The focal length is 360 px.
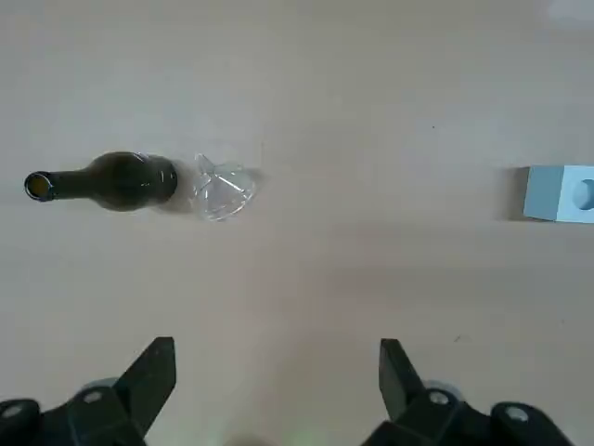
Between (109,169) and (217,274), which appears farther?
(217,274)

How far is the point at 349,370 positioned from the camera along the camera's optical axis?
690mm

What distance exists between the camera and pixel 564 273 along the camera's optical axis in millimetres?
672

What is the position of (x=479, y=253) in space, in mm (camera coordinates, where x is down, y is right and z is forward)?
(46, 334, 662)

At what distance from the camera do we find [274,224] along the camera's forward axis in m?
0.646

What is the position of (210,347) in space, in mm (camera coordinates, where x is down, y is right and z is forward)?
(224, -167, 677)

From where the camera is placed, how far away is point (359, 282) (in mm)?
665

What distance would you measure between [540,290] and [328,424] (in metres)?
0.483

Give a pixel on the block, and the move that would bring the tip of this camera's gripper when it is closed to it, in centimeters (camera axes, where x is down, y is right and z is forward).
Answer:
[559,194], offset (-10.4, 42.6, 41.6)

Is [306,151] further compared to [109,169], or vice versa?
[306,151]

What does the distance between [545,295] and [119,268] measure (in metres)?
0.796

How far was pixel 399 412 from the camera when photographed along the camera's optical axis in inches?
4.40

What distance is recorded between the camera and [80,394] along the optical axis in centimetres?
9.7

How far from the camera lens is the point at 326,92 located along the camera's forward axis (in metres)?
0.615

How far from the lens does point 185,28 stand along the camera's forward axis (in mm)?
596

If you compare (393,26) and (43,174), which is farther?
(393,26)

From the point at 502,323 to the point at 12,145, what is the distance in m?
0.945

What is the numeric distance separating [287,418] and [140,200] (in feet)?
1.639
